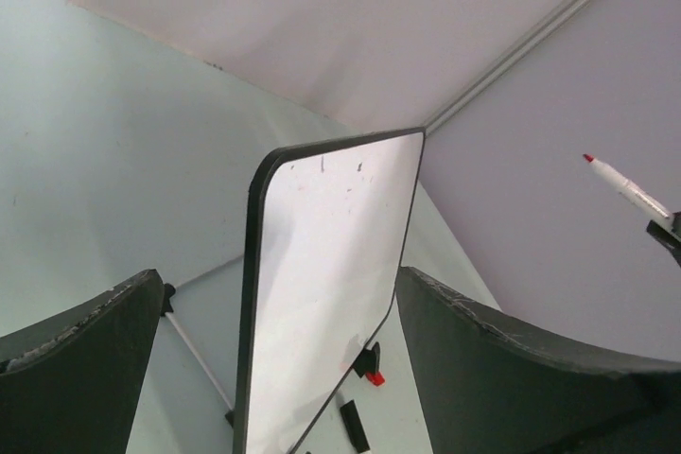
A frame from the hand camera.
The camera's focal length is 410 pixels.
> In a selfie-style mirrored version of this photo, is the marker at pixel (662,217) on the right side?
no
> If the gripper slid straight sideways into the marker at pixel (662,217), which side of the marker at pixel (662,217), as the camera sees it, would take the hit, right or left?
left
